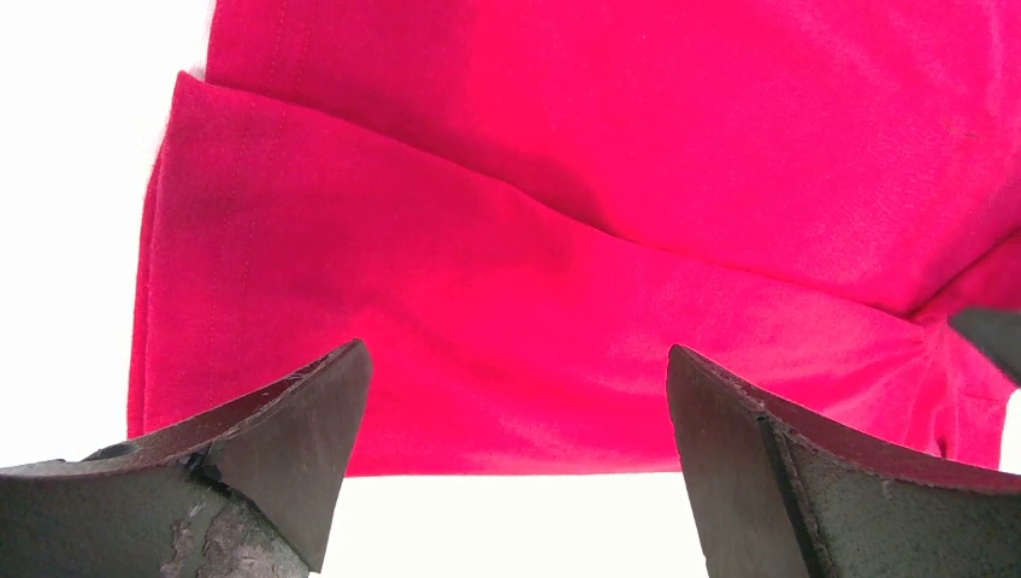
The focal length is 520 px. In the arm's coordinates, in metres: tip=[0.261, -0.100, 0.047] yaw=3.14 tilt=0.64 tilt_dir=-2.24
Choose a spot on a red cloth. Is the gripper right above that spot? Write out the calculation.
Red cloth: at (526, 189)
Spot straight below the gripper: (469, 304)
Error right in the picture ~ 0.022 m
Error up in the picture ~ 0.039 m
Picture right, in the arm's axes = (cos(yaw), sin(yaw)) = (cos(3.14), sin(3.14)) = (-1.000, 0.002)
Picture up, in the arm's axes = (-sin(yaw), cos(yaw)) = (-0.002, -1.000)
Move = error right * picture right + error up * picture up = 0.022 * (-1.000, 0.002) + 0.039 * (-0.002, -1.000) = (-0.022, -0.039) m
Goal = tip + move = (0.261, -0.100) + (-0.022, -0.039) = (0.239, -0.139) m
Length of the move = sqrt((-0.022)**2 + (-0.039)**2) = 0.045 m
Lined up (within 0.02 m)? 0.045 >= 0.02, so no
